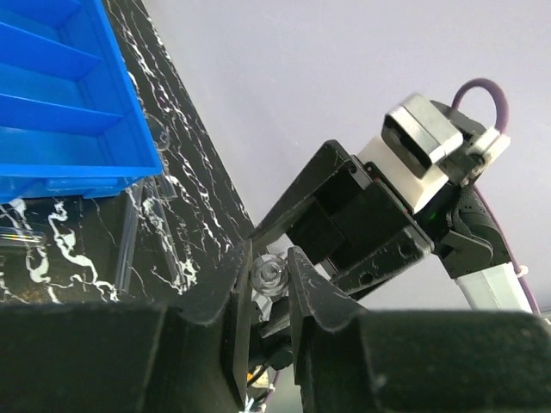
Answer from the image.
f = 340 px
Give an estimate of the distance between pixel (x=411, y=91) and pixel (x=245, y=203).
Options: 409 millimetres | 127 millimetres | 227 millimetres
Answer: 409 millimetres
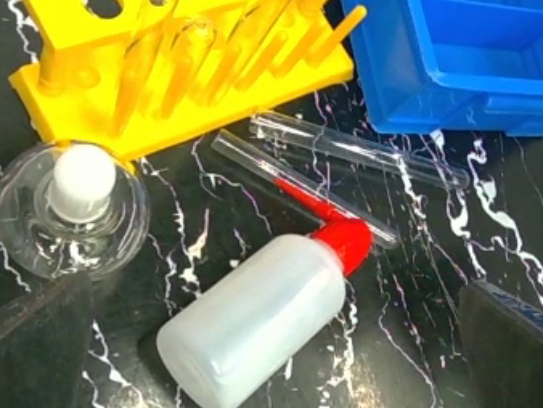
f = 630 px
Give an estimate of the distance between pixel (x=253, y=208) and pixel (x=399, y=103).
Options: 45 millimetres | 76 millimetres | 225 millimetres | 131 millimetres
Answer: 131 millimetres
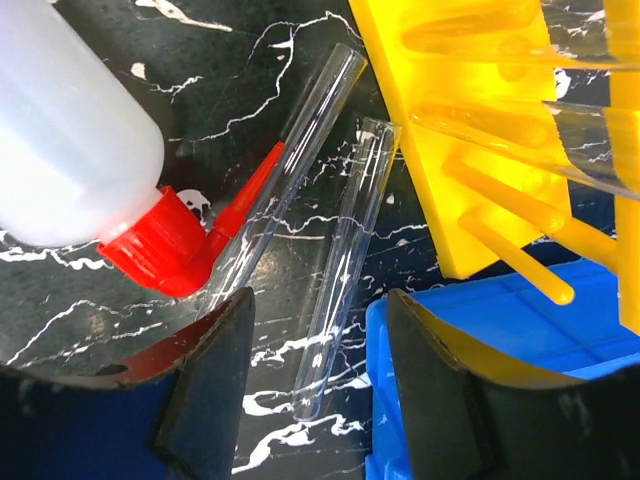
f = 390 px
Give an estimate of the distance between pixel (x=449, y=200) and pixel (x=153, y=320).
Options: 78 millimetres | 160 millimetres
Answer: 160 millimetres
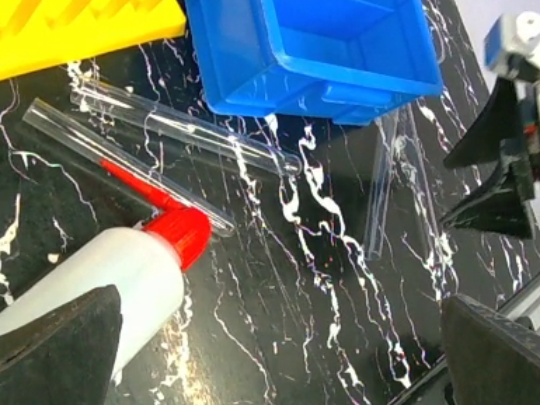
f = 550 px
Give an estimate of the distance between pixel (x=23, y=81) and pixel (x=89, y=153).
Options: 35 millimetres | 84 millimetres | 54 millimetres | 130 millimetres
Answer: 54 millimetres
